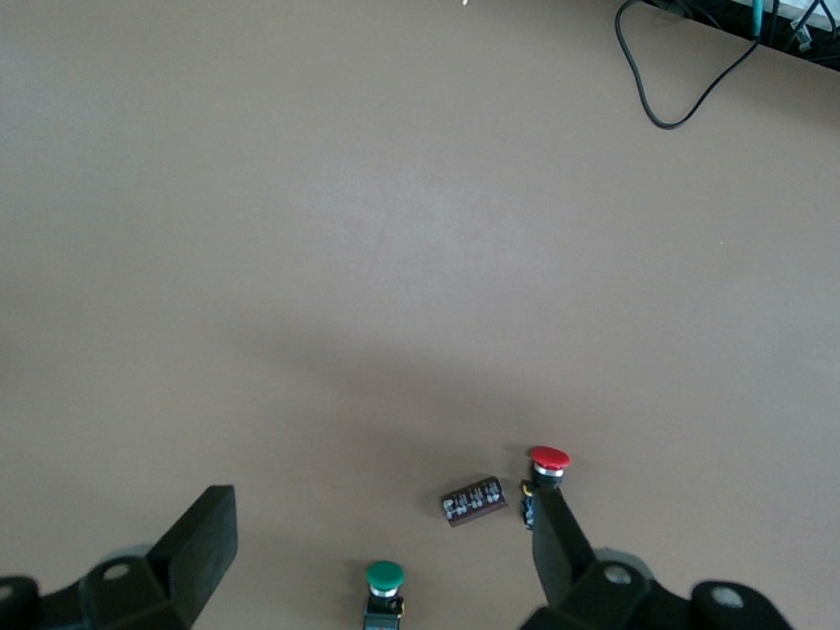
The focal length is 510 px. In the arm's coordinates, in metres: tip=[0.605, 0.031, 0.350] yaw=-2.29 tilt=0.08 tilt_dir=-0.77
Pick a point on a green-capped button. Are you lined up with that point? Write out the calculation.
Green-capped button: at (386, 576)
Going straight down, the gripper lands at: (408, 362)
Gap right in the picture ≈ -0.024 m
Gap up in the picture ≈ -0.215 m
Picture right, in the arm's axes = (cos(yaw), sin(yaw)) = (cos(-2.29), sin(-2.29)) = (-0.659, -0.752)
Picture up, in the arm's axes = (-sin(yaw), cos(yaw)) = (0.752, -0.659)
Move = gap right × picture right + gap up × picture up = -0.024 × (-0.659, -0.752) + (-0.215) × (0.752, -0.659) = (-0.146, 0.160) m
Goal = tip + move = (0.605, 0.031) + (-0.146, 0.160) = (0.459, 0.191) m
Distance to move = √((-0.146)² + 0.160²) = 0.217 m
Lined up (within 0.02 m)? 0.217 ≥ 0.02, so no
